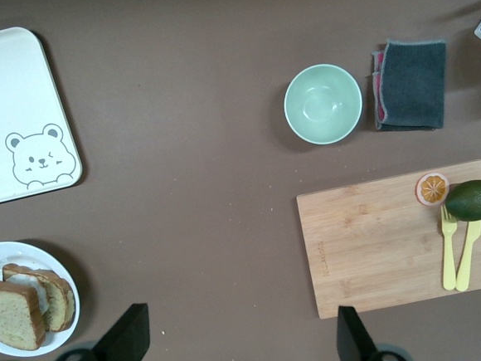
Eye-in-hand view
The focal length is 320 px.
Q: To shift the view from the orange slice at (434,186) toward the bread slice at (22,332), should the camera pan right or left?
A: Left
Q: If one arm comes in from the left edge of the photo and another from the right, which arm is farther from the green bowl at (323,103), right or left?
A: Left
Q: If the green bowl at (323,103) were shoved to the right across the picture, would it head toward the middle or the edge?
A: The edge
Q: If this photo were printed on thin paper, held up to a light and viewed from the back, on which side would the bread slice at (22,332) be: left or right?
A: Right
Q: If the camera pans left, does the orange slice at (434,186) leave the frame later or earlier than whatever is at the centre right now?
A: Earlier
